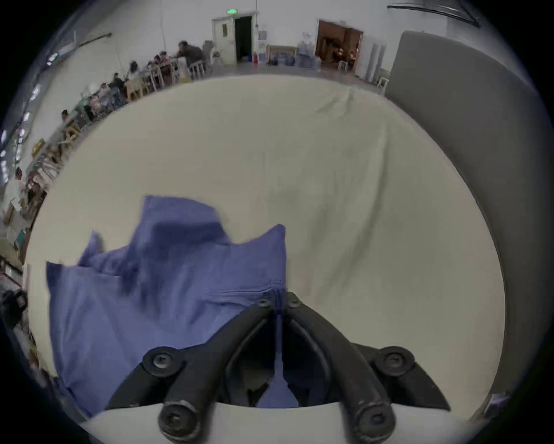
camera to the surface at x=205, y=173 distance pls
Report lengths in inches.

9.8

Give me the depth of the surface at x=133, y=217. Report lengths in inches.

8.3

How far are the surface at x=133, y=217 and the surface at x=333, y=89 from each other? Report lengths in inches.

35.0

Between the surface at x=160, y=169 and the surface at x=333, y=89, which is further from where the shot was taken?

surface at x=333, y=89

How far from the camera would you say the surface at x=258, y=133 is? Report lengths in inches.

12.3

When you look at this photo, can you tell me which of the two, the surface at x=312, y=110 or the surface at x=305, y=210, is positioned farther away from the camera that took it?

surface at x=312, y=110

